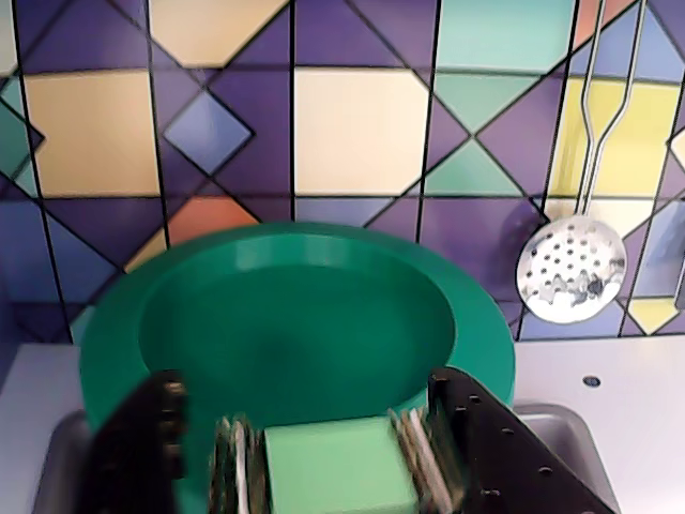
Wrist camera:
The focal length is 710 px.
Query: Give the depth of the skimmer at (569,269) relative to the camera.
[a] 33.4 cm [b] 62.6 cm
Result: [a] 33.4 cm
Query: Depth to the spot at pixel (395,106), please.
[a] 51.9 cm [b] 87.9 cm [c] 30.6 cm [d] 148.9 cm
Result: [c] 30.6 cm
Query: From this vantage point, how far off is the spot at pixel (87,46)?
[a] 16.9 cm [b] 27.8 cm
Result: [b] 27.8 cm
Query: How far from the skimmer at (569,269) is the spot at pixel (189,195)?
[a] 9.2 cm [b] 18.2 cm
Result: [b] 18.2 cm
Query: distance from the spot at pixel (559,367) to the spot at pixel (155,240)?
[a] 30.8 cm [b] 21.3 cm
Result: [b] 21.3 cm
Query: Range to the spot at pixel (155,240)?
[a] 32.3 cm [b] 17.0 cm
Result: [a] 32.3 cm
